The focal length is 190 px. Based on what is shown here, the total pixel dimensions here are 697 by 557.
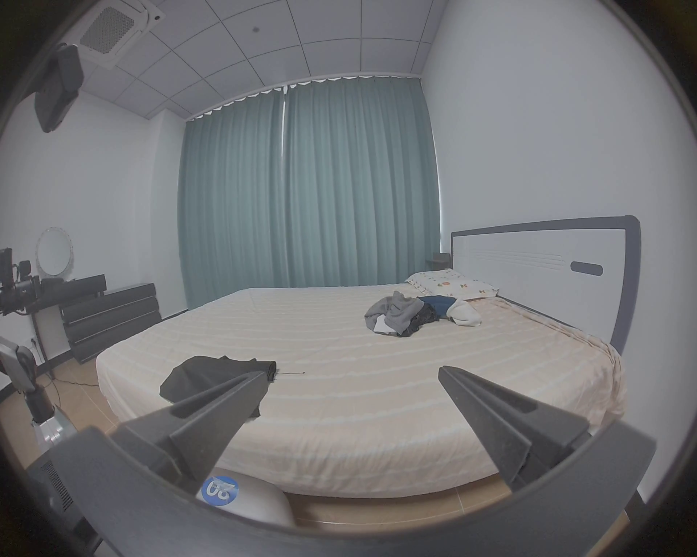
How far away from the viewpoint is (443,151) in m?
1.534

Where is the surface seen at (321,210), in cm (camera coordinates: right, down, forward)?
(-27.3, -72.1, 189.2)

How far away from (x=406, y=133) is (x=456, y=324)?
2036mm

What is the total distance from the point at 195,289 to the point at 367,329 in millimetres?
2522

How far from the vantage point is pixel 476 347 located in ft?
1.780

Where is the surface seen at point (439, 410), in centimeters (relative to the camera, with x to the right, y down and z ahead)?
(19.6, 28.1, 32.7)

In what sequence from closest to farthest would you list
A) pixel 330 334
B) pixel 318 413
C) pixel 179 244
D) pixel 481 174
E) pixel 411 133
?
pixel 318 413 → pixel 330 334 → pixel 481 174 → pixel 411 133 → pixel 179 244

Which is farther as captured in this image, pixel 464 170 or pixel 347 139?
pixel 347 139

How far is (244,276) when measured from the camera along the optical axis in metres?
2.044

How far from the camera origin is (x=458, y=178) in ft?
4.464

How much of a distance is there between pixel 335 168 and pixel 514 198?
163.8 centimetres

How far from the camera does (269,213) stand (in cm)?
191.5

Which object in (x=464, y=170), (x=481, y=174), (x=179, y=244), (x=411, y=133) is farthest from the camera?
(x=179, y=244)

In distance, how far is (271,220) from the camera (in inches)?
76.24

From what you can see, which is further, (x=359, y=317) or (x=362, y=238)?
(x=362, y=238)

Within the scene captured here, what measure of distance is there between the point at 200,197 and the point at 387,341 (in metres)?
2.710

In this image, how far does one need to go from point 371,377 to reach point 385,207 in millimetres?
1739

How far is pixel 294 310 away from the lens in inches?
42.43

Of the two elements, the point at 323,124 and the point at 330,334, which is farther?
the point at 323,124

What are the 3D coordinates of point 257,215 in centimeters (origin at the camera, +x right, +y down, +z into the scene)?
(-100.8, -71.5, 192.4)

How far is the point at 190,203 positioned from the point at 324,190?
6.056 ft

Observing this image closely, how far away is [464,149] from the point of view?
118.0cm

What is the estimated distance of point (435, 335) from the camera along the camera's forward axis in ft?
2.192
